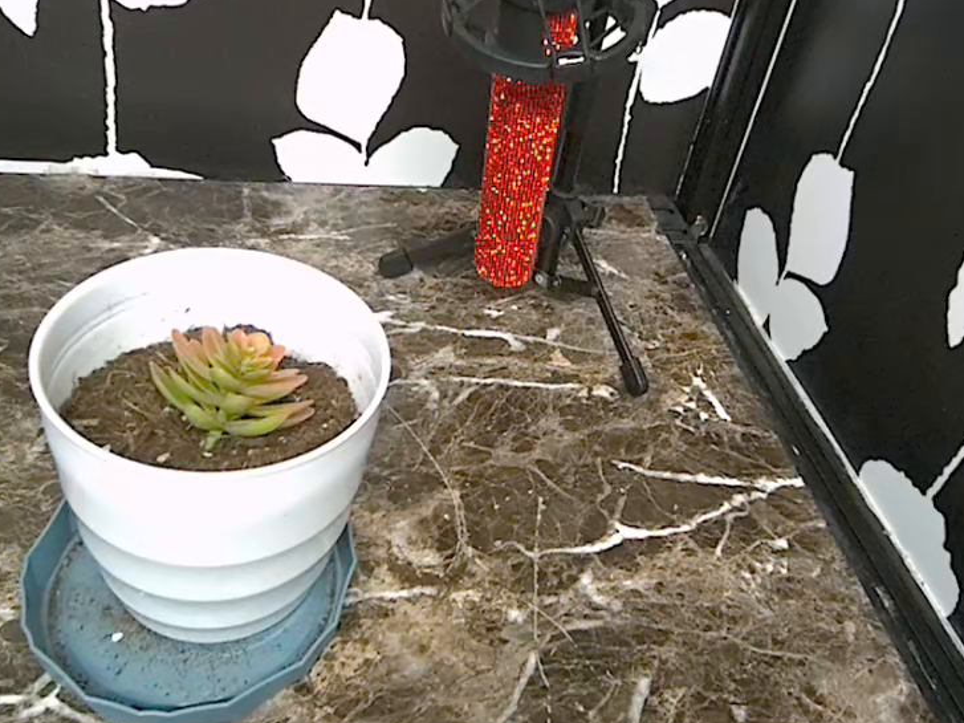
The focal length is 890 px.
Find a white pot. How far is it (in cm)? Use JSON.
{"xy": [210, 548], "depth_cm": 32.1}
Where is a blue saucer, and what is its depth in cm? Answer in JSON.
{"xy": [166, 686], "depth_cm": 36.6}
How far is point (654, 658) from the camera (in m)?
0.427
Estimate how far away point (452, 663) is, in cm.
40.3
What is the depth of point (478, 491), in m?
0.480
